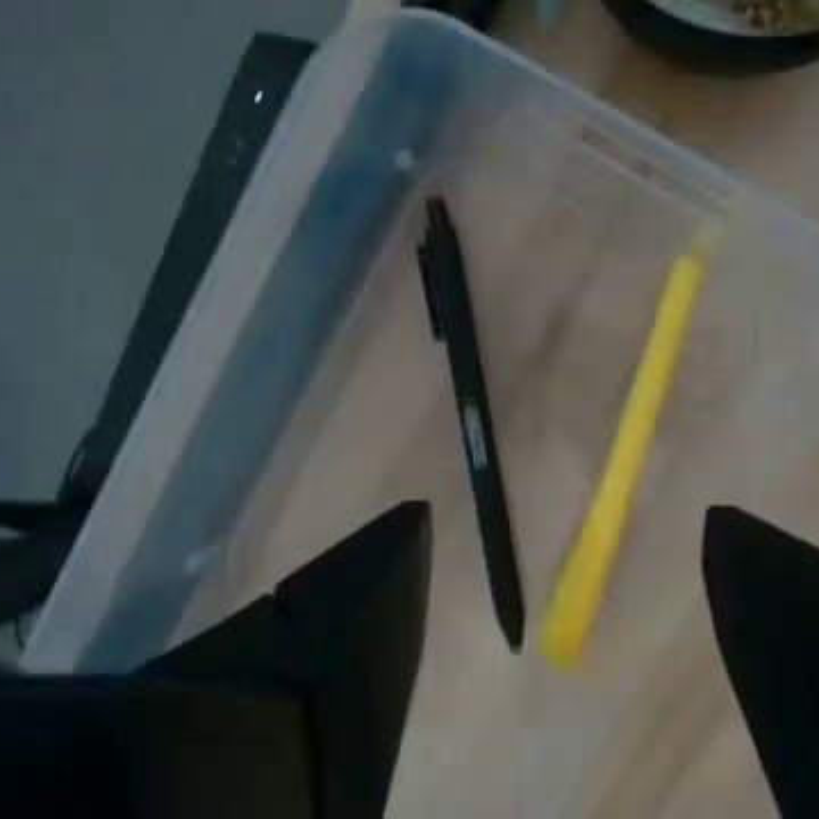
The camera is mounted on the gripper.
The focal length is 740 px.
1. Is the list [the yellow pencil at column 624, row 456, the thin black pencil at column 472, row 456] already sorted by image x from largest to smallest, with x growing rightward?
yes
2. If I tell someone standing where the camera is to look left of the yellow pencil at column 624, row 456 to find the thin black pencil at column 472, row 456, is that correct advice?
yes
